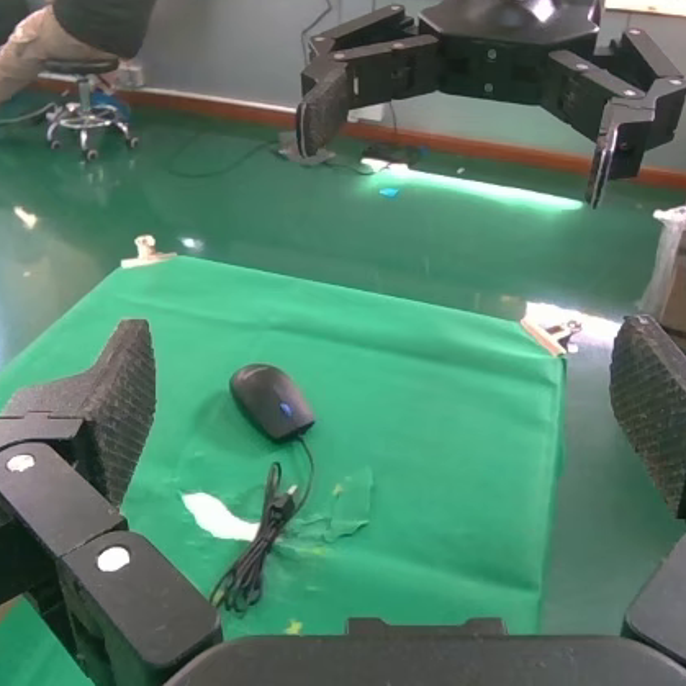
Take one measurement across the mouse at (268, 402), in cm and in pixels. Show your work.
Actual size ≈ 6.1 cm
Endpoints: (249, 419), (294, 382)
Apparent size = √((294 - 249)² + (419 - 382)²) = 58 px
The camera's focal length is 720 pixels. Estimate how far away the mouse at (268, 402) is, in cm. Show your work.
Depth = focal length · actual size / apparent size = 720 · 6.1 / 58 = 75.7 cm
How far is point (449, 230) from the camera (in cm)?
272.3
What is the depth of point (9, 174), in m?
3.153
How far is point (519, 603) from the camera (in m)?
0.567
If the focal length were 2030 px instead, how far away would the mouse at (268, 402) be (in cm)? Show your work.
Depth = focal length · actual size / apparent size = 2030 · 6.1 / 58 = 213.5 cm
